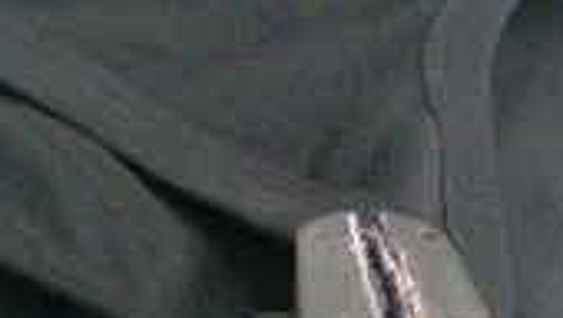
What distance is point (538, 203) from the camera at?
20.3cm
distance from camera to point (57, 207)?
16.6cm
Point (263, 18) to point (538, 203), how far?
9.5cm
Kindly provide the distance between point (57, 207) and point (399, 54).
10.5cm
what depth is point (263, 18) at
20.9cm
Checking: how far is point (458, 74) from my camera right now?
20.3cm
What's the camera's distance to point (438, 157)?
18.6cm
